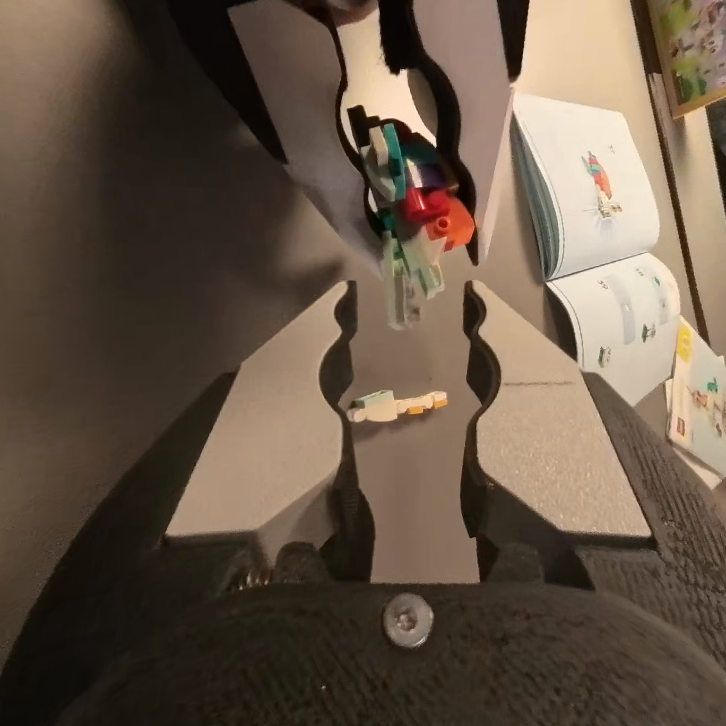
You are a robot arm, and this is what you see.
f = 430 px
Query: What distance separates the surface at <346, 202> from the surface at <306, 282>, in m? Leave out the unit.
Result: 0.049
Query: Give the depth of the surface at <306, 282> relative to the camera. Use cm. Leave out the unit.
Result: 18.3
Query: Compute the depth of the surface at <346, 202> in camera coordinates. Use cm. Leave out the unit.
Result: 14.2
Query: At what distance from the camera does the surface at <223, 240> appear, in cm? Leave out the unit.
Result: 16.5
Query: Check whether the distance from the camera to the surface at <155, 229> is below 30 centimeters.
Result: yes
